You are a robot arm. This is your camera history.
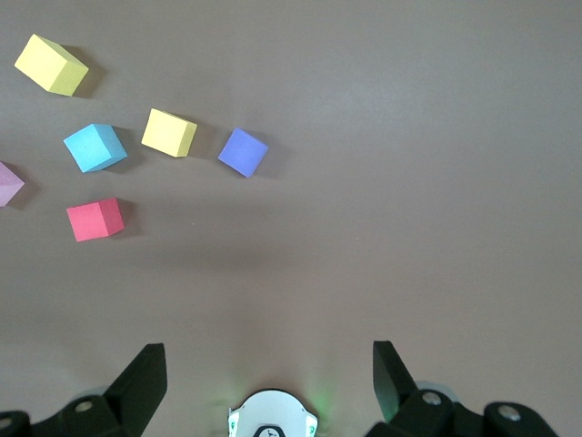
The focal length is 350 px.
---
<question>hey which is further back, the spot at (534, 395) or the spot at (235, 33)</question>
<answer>The spot at (534, 395)</answer>
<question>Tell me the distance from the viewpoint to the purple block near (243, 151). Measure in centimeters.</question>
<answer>57.5 centimeters</answer>
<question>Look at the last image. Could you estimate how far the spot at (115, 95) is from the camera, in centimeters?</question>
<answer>61.8 centimeters</answer>
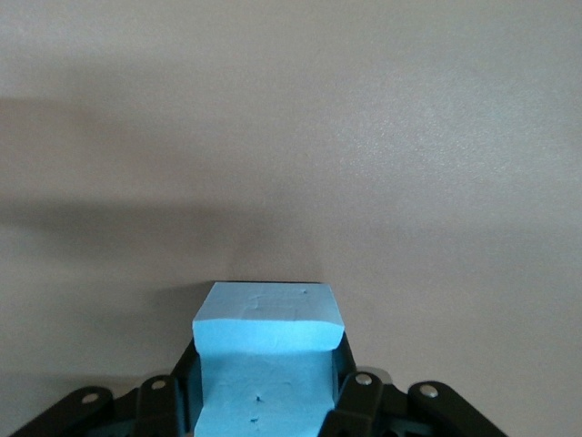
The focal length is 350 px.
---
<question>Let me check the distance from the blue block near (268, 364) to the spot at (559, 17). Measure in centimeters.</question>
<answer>22.7 centimeters</answer>
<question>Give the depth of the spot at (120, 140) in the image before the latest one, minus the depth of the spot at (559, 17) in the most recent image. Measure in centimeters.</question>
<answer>44.8 centimeters</answer>
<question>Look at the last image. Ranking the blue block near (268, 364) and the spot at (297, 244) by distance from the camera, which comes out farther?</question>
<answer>The spot at (297, 244)</answer>
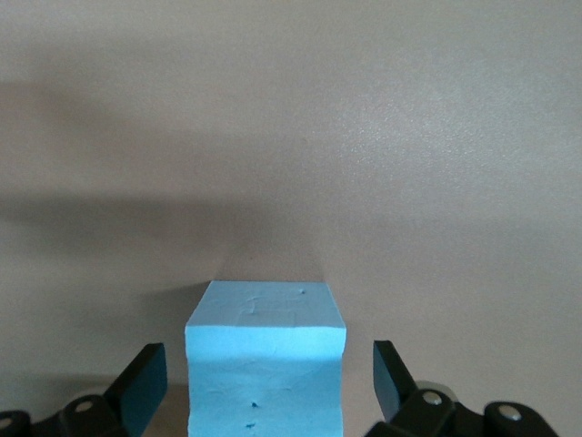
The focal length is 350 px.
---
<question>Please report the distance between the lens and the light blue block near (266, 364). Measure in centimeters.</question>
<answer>12.6 centimeters</answer>
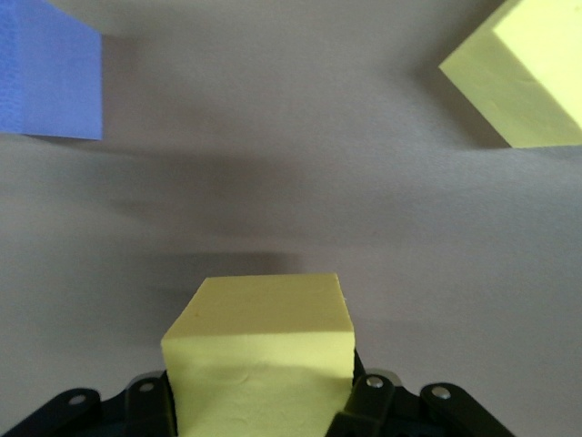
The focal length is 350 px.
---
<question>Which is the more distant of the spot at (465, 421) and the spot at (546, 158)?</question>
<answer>The spot at (546, 158)</answer>
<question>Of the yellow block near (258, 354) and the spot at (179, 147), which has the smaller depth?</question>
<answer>The yellow block near (258, 354)</answer>
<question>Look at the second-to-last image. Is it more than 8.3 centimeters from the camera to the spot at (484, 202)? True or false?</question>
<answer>True</answer>
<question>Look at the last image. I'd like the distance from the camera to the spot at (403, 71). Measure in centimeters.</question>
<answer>19.4 centimeters</answer>
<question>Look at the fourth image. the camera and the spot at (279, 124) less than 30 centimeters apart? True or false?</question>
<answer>True</answer>
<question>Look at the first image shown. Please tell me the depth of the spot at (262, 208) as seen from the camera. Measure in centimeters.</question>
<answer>65.5 centimeters</answer>
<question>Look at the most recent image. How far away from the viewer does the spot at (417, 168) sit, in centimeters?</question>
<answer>20.2 centimeters</answer>
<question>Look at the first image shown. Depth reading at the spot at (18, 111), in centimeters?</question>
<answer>62.6 centimeters</answer>
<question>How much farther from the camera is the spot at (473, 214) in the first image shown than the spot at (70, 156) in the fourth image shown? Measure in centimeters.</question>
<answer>43.5 centimeters</answer>
